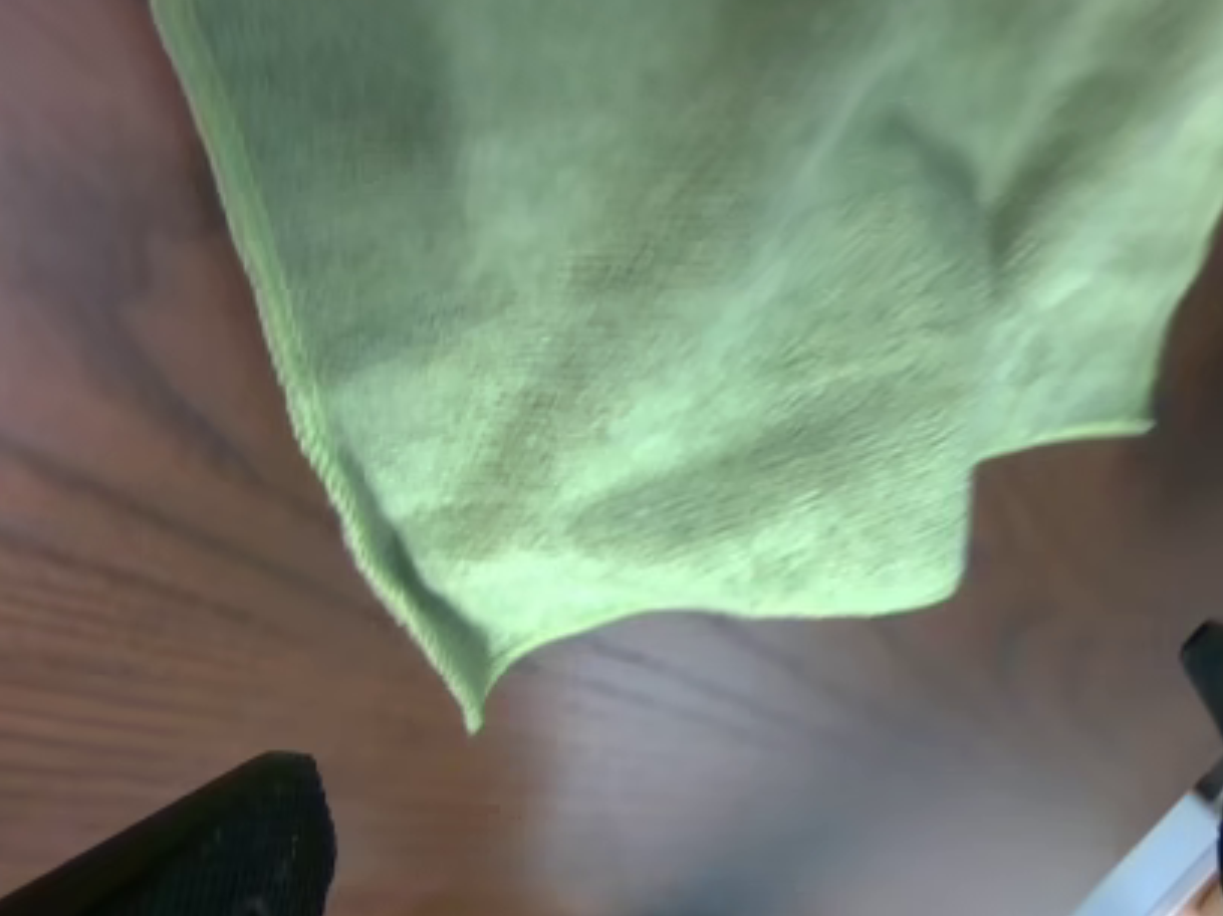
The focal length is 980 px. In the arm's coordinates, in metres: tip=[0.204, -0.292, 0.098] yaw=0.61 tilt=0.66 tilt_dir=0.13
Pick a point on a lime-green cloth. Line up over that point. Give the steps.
Lime-green cloth: at (727, 188)
Spot straight below the gripper: (387, 291)
Gap right in the picture ≈ 0.064 m
Gap up in the picture ≈ 0.001 m
Picture right, in the arm's axes = (cos(yaw), sin(yaw)) = (cos(0.61), sin(0.61)) = (0.820, 0.573)
Picture up, in the arm's axes = (-sin(yaw), cos(yaw)) = (-0.573, 0.820)
Move = gap right × picture right + gap up × picture up = 0.064 × (0.820, 0.573) + 0.001 × (-0.573, 0.820) = (0.052, 0.037) m
Goal = tip + move = (0.204, -0.292) + (0.052, 0.037) = (0.256, -0.255) m
Length of the move = √(0.052² + 0.037²) = 0.064 m
Lined up before moving (within 0.02 m)? 0.064 ≥ 0.02, so no
